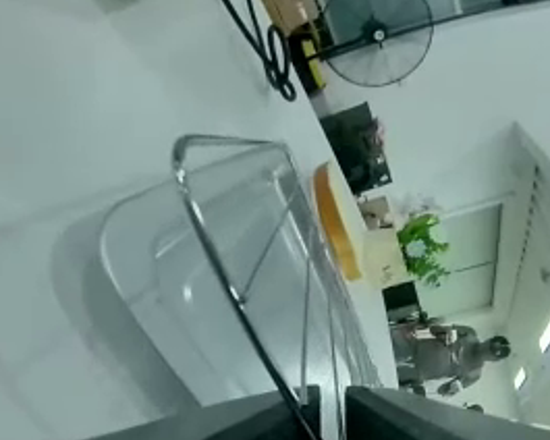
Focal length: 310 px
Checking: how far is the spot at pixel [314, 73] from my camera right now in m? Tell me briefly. Close to 2.27 m.
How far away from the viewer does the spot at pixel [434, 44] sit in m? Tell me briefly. Around 2.26 m.
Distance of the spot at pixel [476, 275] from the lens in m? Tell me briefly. Somewhere near 4.48 m.
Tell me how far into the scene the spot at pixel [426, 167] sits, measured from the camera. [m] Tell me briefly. The spot at pixel [426, 167] sits about 3.12 m away.
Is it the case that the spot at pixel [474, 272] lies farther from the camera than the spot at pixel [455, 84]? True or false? true
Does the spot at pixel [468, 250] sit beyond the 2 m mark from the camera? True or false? true
